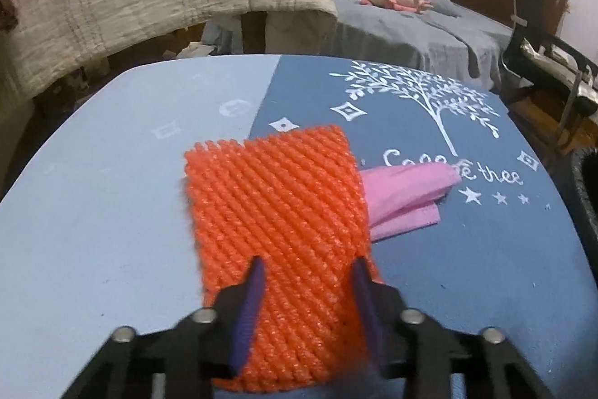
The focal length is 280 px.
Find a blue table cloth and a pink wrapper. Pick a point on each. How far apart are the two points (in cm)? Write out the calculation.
Blue table cloth: at (94, 218), depth ≈ 15.5 cm
Pink wrapper: at (407, 193), depth ≈ 15.4 cm
Difference across the image ≈ 20.9 cm
Depth difference = 15.5 − 15.4 = 0.1 cm
Total distance = √(difference across the image² + depth difference²) = √(20.9² + 0.1²) = 20.9 cm
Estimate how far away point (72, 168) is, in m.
0.190
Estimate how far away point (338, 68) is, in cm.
31.1
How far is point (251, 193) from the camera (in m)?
0.147
